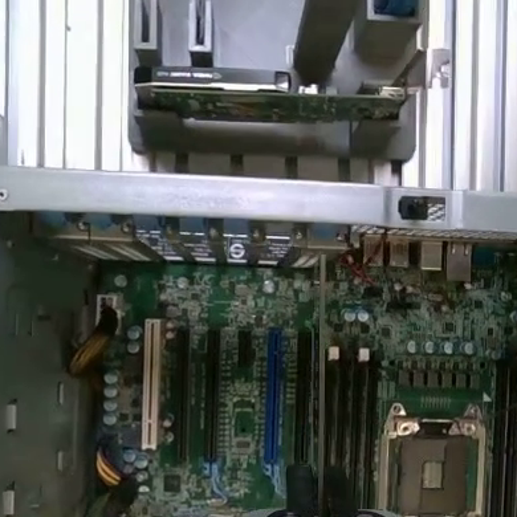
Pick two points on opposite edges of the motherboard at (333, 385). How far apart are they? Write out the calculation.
Physical size ≈ 27.4 cm
Endpoints: (101, 390), (495, 382)
Size in the image = √((495 - 101)² + (390 - 382)²) = 394 px
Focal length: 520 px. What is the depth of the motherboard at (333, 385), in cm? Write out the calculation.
Depth = focal length × physical size / size in the image = 520 × 27.4 / 394 = 36.2 cm
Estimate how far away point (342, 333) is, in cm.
36.4
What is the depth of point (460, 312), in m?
0.371
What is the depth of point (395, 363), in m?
0.367
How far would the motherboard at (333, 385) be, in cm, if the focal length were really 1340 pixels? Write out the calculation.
Depth = focal length × physical size / size in the image = 1340 × 27.4 / 394 = 93.2 cm
